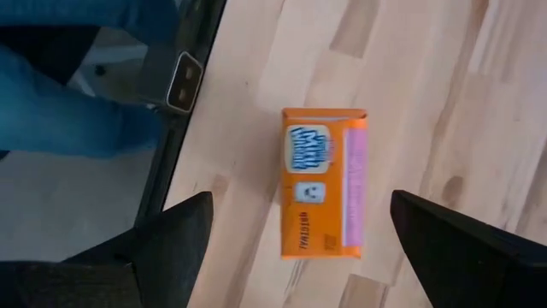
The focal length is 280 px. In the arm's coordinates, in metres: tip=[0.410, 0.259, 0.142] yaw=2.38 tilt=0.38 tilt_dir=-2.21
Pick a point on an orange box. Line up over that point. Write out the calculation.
Orange box: pixel (323, 181)
Spot straight below the gripper: (304, 195)
Error right in the picture ≈ 0.008 m
Error up in the picture ≈ 0.006 m
Picture right, in the arm's axes = (cos(yaw), sin(yaw)) = (cos(2.38), sin(2.38)) = (-0.724, 0.690)
Picture up, in the arm's axes = (-sin(yaw), cos(yaw)) = (-0.690, -0.724)
Move = error right × picture right + error up × picture up = 0.008 × (-0.724, 0.690) + 0.006 × (-0.690, -0.724) = (-0.010, 0.001) m
Goal = tip + move = (0.410, 0.259) + (-0.010, 0.001) = (0.400, 0.260) m
Length of the move = √((-0.010)² + 0.001²) = 0.010 m
Lined up to begin with (within 0.02 m)? 0.010 < 0.02, so yes
